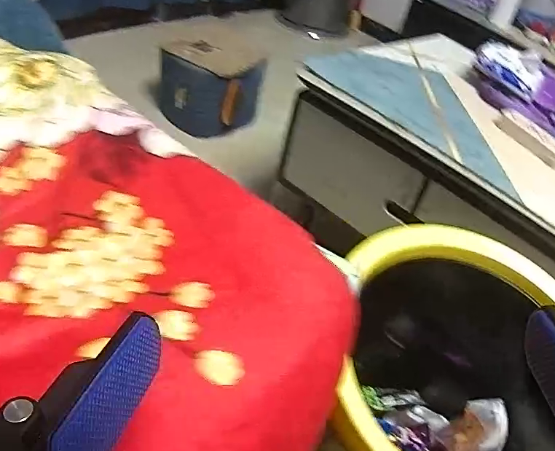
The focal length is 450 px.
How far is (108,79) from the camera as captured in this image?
4.900 feet

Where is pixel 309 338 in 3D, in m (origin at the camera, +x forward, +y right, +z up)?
(0.218, 0.015, -0.056)

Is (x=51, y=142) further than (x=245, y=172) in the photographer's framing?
No

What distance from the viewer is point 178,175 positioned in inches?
10.63

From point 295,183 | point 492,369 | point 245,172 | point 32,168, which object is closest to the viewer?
point 32,168

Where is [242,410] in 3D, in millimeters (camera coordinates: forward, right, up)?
(180, -16, -79)

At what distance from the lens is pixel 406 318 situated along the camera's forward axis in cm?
43.4

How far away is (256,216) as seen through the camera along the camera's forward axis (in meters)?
0.26

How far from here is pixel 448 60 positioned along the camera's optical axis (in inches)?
41.51

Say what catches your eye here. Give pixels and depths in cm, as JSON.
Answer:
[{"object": "low table", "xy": [520, 170], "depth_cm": 70.7}, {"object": "blue box", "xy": [210, 84], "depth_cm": 121.6}]

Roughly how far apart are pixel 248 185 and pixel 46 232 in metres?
1.00

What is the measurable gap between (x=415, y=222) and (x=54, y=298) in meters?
0.70

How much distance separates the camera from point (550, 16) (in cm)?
160.7

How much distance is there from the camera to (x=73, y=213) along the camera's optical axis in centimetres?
24.3

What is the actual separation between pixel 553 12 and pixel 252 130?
1.49 m

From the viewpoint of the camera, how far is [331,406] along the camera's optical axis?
0.23 meters

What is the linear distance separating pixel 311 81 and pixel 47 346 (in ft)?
2.38

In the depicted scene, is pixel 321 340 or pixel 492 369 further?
pixel 492 369
